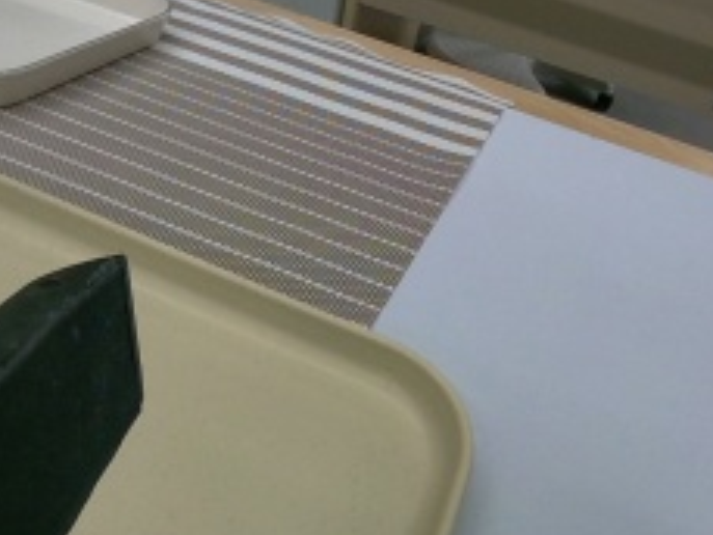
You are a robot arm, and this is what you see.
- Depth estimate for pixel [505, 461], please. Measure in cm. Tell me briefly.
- I'd estimate 18.7 cm.
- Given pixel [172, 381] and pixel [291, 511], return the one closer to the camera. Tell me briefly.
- Pixel [291, 511] is nearer.
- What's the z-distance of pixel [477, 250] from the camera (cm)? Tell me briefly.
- About 26.4 cm.
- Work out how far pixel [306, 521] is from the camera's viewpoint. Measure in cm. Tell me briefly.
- The camera is 16.1 cm from pixel [306, 521].
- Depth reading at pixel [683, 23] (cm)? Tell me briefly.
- I'd estimate 121.1 cm.
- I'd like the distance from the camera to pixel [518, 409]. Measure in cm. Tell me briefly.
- I'd estimate 20.3 cm.
